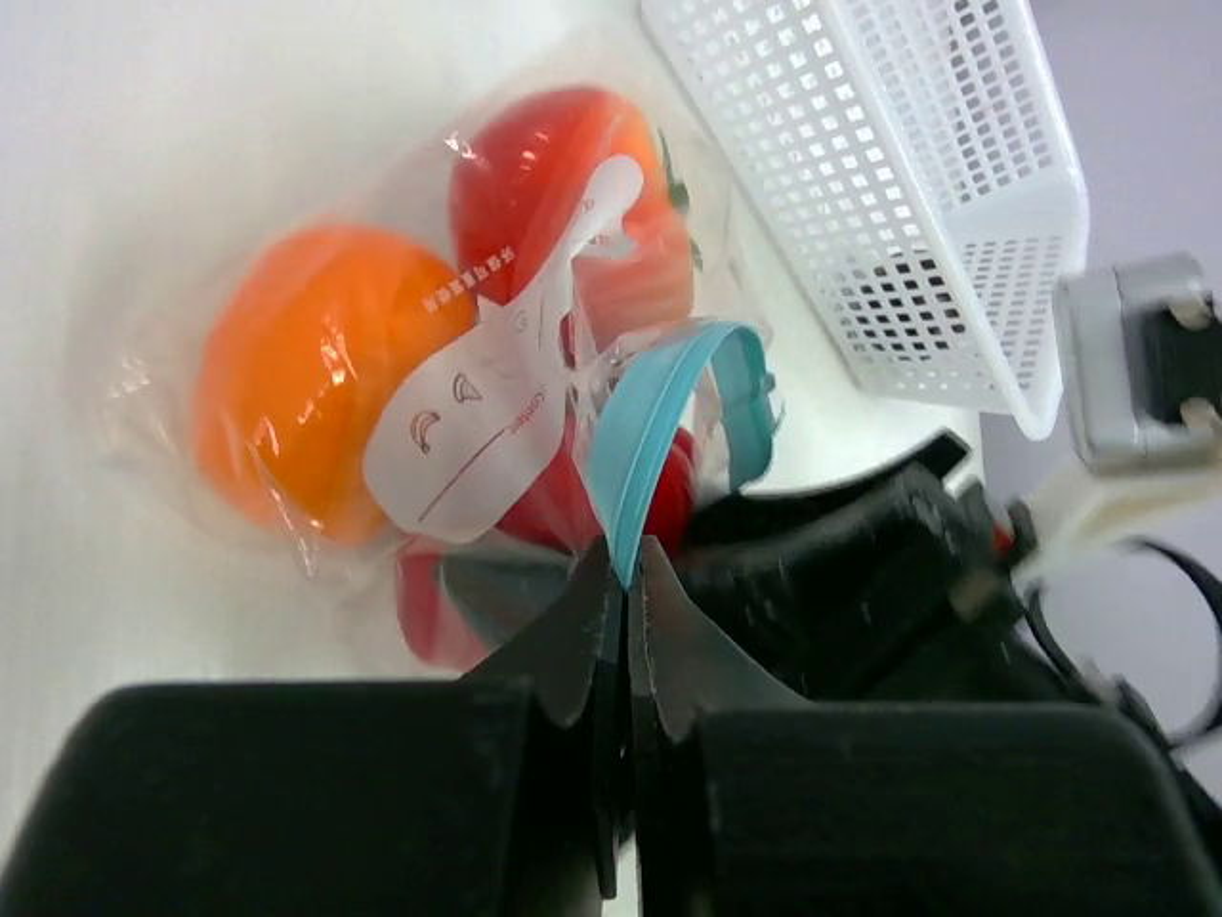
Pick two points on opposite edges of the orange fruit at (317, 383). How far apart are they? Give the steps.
Actual size ≈ 8.8 cm
Edge pixels: (255, 522), (385, 232)
Apparent size = √((385 - 255)² + (522 - 232)²) = 318 px
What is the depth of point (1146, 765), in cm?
3.2
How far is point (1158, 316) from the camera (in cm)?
13.6
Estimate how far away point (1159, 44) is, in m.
0.59
